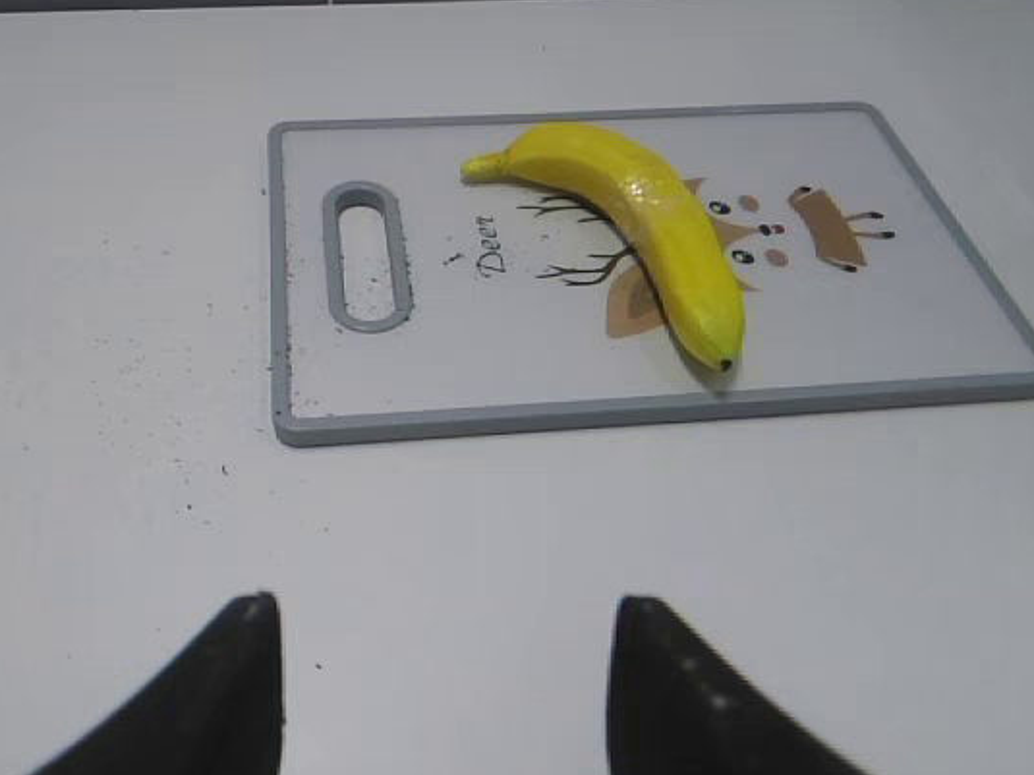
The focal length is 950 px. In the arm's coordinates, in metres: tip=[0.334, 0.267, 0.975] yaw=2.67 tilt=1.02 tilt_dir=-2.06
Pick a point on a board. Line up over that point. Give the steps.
Board: at (482, 337)
Where the gripper would land: below the picture
Gap right in the picture ~ 0.027 m
Gap up in the picture ~ 0.254 m
Picture right, in the arm's axes = (cos(yaw), sin(yaw)) = (cos(2.67), sin(2.67)) = (-0.891, 0.454)
Picture up, in the arm's axes = (-sin(yaw), cos(yaw)) = (-0.454, -0.891)
Move = gap right * picture right + gap up * picture up = 0.027 * (-0.891, 0.454) + 0.254 * (-0.454, -0.891) = (-0.139, -0.214) m
Target = tip + move = (0.334, 0.267) + (-0.139, -0.214) = (0.195, 0.053) m
Length of the move = sqrt((-0.139)**2 + (-0.214)**2) = 0.255 m
Already lined up (within 0.02 m)? 0.255 >= 0.02, so no
